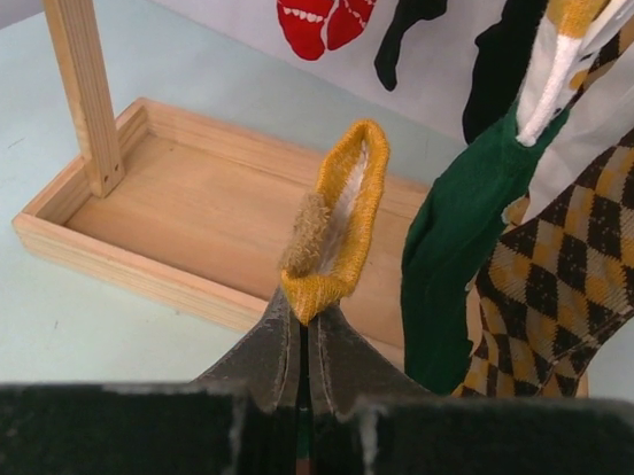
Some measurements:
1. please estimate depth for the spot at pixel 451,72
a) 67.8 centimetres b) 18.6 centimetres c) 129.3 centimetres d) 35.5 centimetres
a
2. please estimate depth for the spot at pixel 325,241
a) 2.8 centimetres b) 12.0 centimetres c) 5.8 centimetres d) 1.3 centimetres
b
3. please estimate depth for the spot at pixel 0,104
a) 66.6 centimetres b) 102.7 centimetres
a
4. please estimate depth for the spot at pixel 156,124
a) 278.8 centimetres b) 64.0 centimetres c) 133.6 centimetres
b
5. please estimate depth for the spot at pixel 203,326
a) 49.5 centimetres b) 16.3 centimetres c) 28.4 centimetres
a
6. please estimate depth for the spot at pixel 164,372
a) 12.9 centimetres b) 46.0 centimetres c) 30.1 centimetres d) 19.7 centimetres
b
